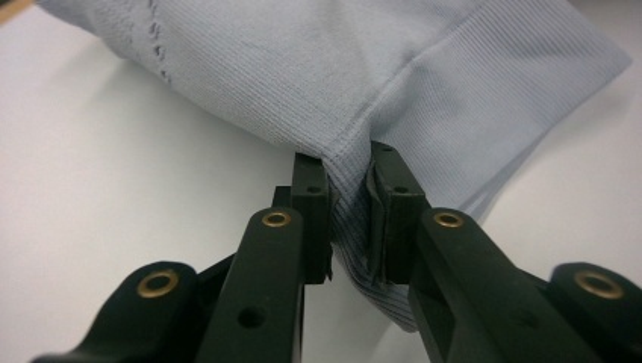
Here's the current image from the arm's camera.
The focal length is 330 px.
1. How far away from the viewer does the fabric near x=352, y=204 sit, in inches? Roughly is fine. Don't use digits.
four inches
2. How far from the camera would you say pixel x=639, y=217 is, in inches? Roughly is fine. Don't use digits.
five inches
3. Tell me the distance from the viewpoint to pixel x=592, y=238. I need it in inches. Roughly is fine. Don't use digits.
five inches
4. Under 4 inches from the camera, pixel x=426, y=49?
no
5. What's the distance between the fabric near x=352, y=204 and pixel x=639, y=217, in inches? Roughly is fine. Don't use digits.
four inches
6. Pixel x=406, y=257 or pixel x=567, y=93, which one's closer?
pixel x=406, y=257
7. Which of the two, pixel x=108, y=74 or pixel x=414, y=68, is further from the camera?
pixel x=108, y=74
